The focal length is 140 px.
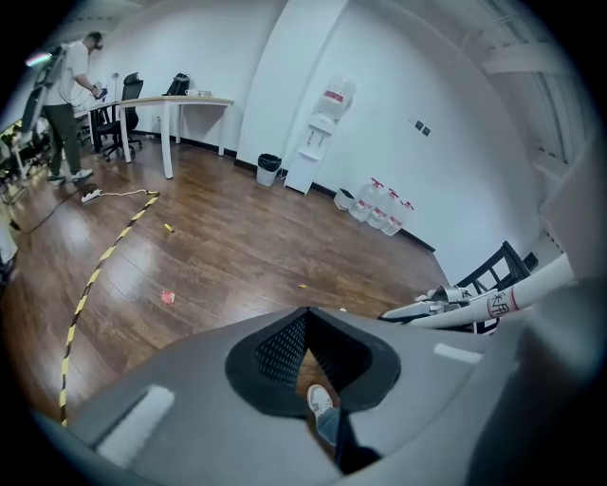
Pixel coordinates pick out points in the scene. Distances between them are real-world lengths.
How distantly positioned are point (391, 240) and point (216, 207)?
2084mm

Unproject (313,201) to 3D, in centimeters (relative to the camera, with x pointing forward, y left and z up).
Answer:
(167.2, -12.1, 46.1)

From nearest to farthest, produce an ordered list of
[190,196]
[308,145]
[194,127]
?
[190,196]
[308,145]
[194,127]

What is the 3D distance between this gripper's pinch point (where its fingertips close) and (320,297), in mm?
812

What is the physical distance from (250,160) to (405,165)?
1.937m

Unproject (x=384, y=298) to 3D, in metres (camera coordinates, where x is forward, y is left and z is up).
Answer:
(1.045, -0.673, -0.484)

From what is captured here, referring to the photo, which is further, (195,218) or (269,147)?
(269,147)

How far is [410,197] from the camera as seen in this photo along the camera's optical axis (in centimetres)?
170.4

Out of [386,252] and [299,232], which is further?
[386,252]

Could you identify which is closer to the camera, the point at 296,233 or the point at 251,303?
the point at 251,303

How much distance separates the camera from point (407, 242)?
2.021 meters

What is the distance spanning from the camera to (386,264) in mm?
1377

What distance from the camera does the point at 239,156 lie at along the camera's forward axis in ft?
5.039

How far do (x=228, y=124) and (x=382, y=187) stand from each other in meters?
2.183

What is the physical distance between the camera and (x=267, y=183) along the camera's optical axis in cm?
152.0

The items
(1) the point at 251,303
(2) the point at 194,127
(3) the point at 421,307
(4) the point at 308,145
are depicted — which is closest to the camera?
(3) the point at 421,307

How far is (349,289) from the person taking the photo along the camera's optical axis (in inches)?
38.74

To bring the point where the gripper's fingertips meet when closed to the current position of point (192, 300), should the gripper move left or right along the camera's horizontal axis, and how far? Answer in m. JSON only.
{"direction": "left", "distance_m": 0.552}

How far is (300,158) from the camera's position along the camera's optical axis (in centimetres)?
142.6

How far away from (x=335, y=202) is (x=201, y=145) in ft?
7.181

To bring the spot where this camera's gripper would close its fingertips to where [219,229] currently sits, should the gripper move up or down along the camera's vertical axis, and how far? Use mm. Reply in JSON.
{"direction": "up", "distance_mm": 129}

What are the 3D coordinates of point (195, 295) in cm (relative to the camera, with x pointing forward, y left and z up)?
(58.8, 53.5, -27.7)

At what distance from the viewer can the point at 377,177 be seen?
1.643 metres

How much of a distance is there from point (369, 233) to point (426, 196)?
110.5 centimetres

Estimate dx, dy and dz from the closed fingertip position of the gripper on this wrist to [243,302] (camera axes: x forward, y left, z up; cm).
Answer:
(55.8, 31.5, -26.6)

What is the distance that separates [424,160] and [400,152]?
0.370 meters

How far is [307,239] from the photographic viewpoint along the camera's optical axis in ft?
3.854
